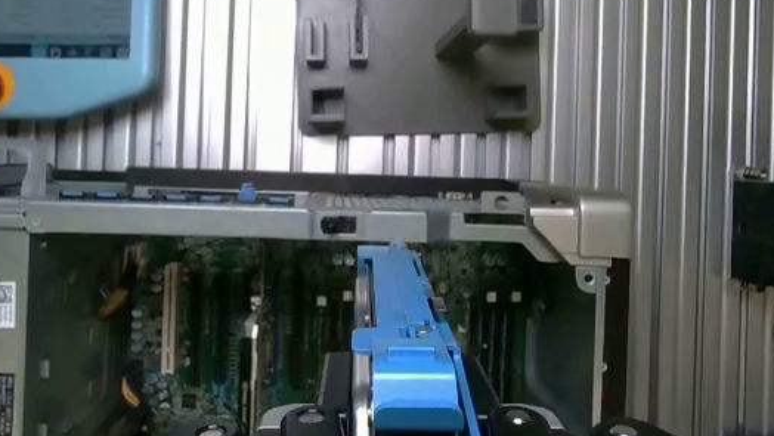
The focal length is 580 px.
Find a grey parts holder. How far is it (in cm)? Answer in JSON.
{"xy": [421, 3], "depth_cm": 49.3}
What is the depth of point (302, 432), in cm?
10.3
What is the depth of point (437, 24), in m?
0.493
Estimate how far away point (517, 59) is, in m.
0.495
